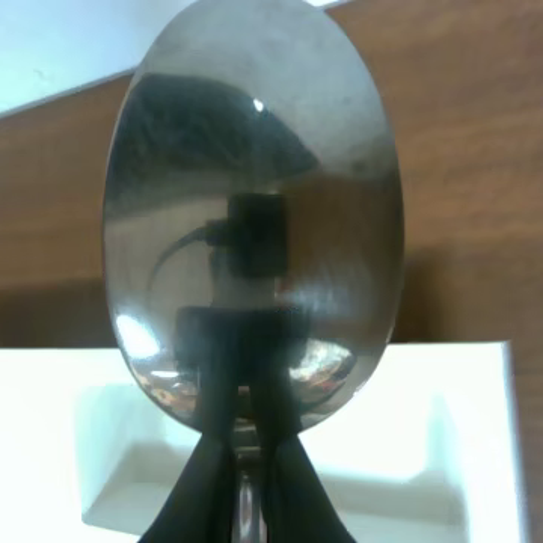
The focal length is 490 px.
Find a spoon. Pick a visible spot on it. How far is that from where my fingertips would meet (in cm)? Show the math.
Where the fingertips would meet: at (244, 449), depth ~ 9.5 cm
Spoon: at (255, 220), depth ~ 7.7 cm
Ahead = object depth - fingertip depth = 7.7 - 9.5 = -1.8 cm
Right of the fingertips ~ 0.2 cm
Down from the fingertips ~ -4.2 cm
Straight-line distance = sqrt(ahead**2 + right**2 + down**2) = sqrt((-1.8)**2 + 0.2**2 + (-4.2)**2) = 4.6 cm
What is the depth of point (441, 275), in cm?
26.1
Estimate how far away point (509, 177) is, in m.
0.24
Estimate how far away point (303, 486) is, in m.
0.07
